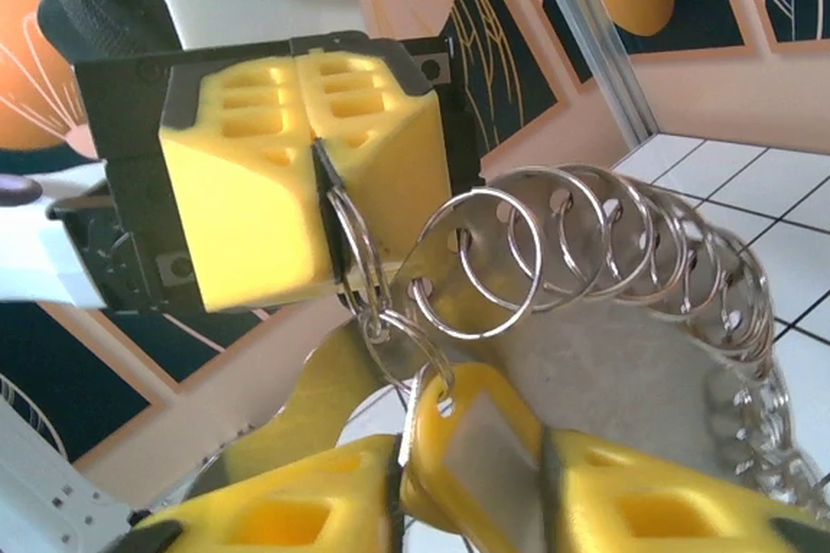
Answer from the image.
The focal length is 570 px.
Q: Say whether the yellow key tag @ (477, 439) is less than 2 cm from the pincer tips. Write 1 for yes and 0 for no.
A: 1
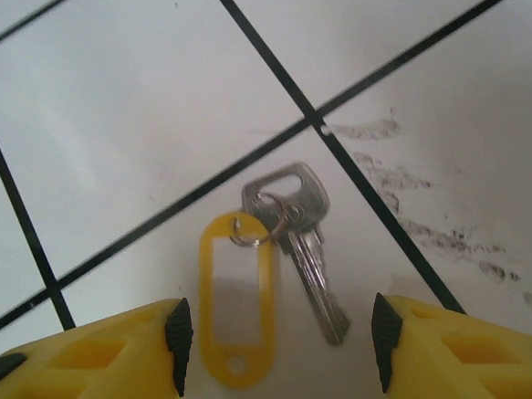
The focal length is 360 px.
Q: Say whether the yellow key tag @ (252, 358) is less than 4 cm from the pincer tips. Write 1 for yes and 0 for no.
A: 1
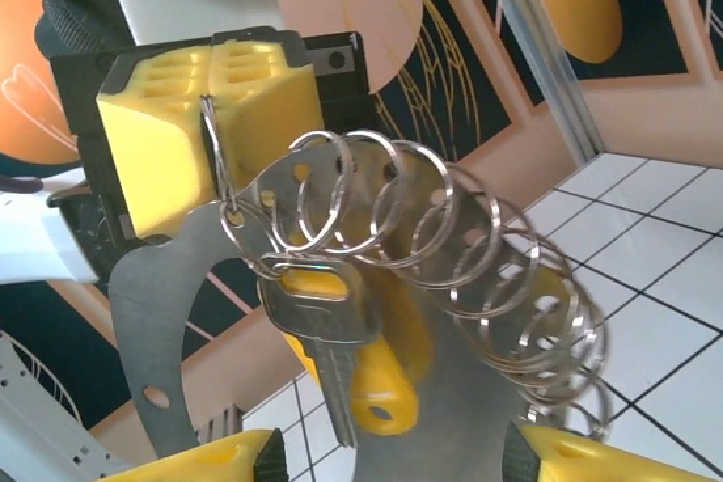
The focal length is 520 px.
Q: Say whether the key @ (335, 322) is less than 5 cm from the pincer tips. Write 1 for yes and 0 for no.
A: 1
